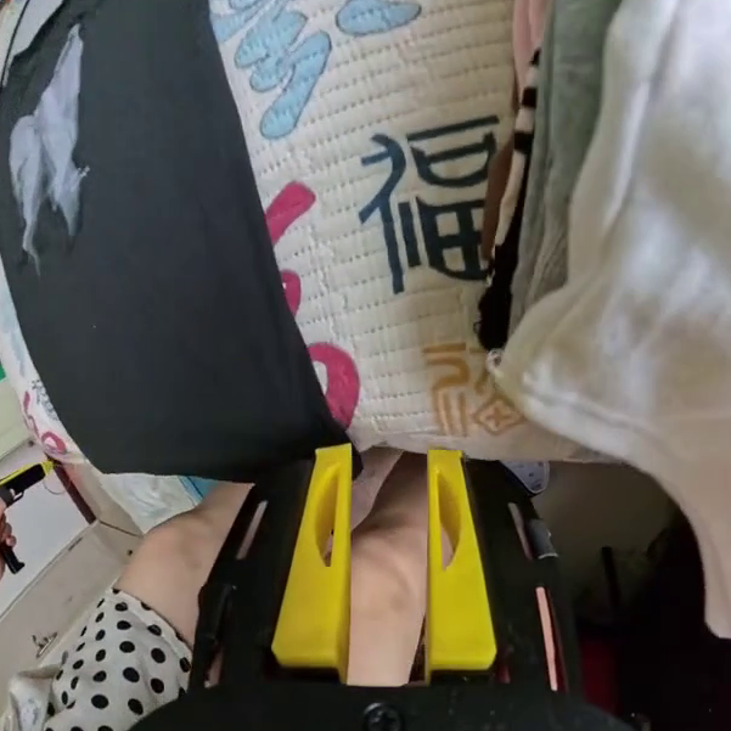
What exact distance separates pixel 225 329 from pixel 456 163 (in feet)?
0.622

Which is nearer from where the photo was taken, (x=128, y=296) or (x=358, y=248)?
(x=358, y=248)

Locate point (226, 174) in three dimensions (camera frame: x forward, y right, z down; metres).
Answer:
(0.214, -0.093, -0.134)

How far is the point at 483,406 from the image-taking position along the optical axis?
0.690 feet

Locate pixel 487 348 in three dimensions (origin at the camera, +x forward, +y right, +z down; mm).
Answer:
(196, 70, -12)

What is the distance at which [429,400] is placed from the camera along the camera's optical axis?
0.739 ft

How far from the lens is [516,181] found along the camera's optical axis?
5.44 inches

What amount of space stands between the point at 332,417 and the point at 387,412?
46mm

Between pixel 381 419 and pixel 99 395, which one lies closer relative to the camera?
pixel 381 419

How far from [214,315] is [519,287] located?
0.210 metres

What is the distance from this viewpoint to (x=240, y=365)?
0.259 meters

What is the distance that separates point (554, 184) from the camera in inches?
3.78

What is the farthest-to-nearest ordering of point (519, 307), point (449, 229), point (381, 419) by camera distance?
1. point (381, 419)
2. point (449, 229)
3. point (519, 307)

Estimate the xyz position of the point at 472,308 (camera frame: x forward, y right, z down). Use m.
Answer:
(0.201, 0.062, -0.036)

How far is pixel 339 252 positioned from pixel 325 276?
0.019 meters

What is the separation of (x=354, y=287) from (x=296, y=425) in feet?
0.371

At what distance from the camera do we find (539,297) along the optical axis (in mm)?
120

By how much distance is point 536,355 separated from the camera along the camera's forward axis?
0.364 feet

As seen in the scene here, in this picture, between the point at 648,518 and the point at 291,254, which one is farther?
the point at 648,518

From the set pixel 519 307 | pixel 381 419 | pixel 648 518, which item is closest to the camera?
pixel 519 307

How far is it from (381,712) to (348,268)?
8.66 inches

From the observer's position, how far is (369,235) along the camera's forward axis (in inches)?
8.33

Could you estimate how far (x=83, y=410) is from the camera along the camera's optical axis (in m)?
0.410
